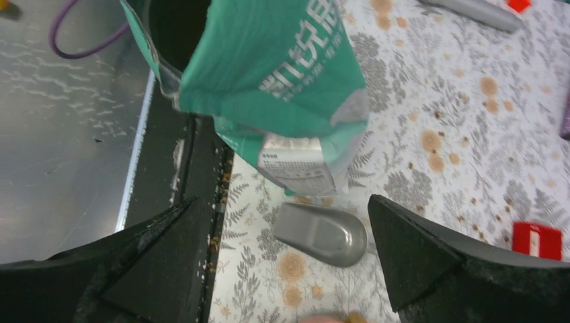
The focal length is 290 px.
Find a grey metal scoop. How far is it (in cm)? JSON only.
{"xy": [321, 230], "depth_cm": 44.4}
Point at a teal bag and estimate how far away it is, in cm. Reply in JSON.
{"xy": [252, 60], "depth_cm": 12.8}
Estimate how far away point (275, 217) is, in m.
0.446
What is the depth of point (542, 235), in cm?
50.6
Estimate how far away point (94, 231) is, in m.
0.396
